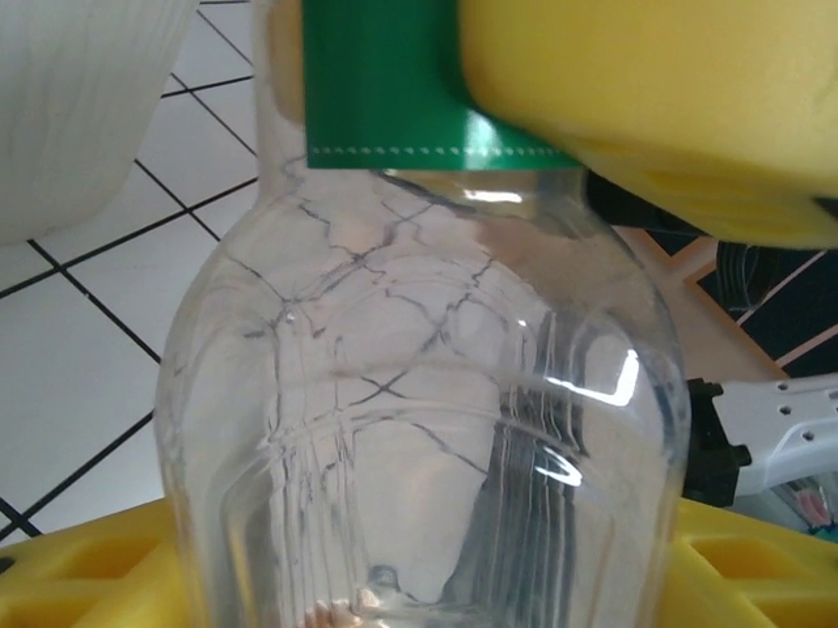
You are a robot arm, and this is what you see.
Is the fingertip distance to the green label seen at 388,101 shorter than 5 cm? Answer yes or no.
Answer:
No
